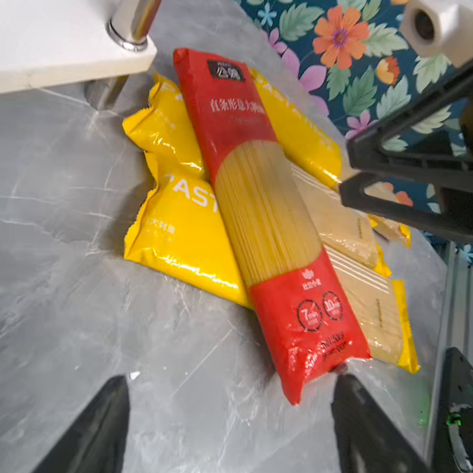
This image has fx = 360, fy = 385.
- The length of the red spaghetti pack at x=270, y=222 is what?
[A] 47 cm
[B] 16 cm
[C] 27 cm
[D] 81 cm
- C
